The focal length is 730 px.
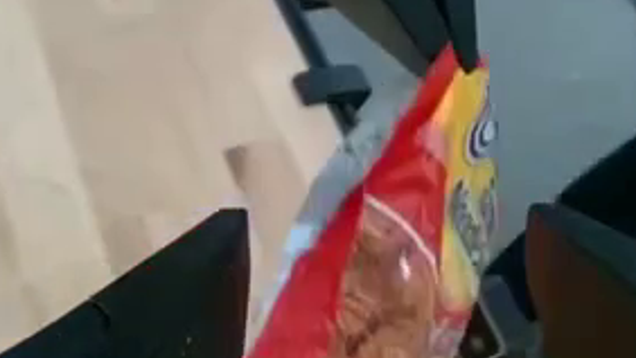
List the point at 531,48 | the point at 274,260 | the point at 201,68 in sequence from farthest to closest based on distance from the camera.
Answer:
1. the point at 531,48
2. the point at 201,68
3. the point at 274,260

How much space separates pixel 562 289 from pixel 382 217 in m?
0.051

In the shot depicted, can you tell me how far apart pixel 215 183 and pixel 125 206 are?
0.060 meters

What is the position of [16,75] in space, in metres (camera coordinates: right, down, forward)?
(-0.197, -0.068, 0.473)

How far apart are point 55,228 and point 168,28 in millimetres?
177

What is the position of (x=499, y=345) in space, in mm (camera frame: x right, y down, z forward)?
(106, 96, 438)

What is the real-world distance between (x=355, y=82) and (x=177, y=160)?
154 millimetres

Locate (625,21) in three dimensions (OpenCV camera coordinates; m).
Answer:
(0.926, -0.475, 2.155)

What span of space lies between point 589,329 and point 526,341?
1.226 ft

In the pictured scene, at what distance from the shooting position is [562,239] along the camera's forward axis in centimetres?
9.4

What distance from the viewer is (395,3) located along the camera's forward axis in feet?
0.469

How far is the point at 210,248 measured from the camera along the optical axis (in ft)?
0.296

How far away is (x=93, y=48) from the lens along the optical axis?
1.647 ft

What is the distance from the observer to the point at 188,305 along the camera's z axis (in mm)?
76

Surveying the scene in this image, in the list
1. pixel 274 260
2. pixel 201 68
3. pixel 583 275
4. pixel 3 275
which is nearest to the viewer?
pixel 583 275

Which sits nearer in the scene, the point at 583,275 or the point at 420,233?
the point at 583,275

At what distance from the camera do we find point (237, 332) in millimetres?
98

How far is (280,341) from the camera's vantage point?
14.3cm

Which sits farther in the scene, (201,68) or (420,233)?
(201,68)

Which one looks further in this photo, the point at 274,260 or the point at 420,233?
the point at 274,260

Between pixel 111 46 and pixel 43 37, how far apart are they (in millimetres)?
45

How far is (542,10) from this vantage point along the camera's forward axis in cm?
206.5

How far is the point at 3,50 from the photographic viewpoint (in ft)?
1.568
